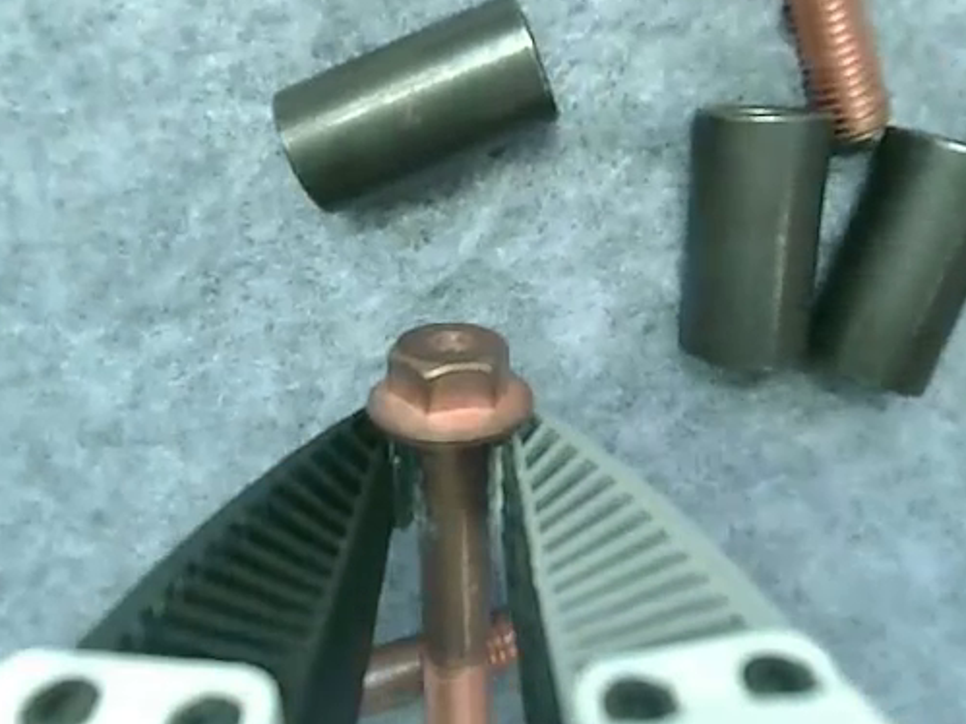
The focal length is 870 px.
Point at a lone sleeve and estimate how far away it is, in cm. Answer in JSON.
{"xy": [415, 99], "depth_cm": 11.0}
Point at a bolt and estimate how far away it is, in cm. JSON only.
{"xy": [448, 393], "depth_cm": 10.6}
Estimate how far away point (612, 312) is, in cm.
13.2
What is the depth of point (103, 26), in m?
0.124
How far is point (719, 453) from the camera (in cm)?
13.7
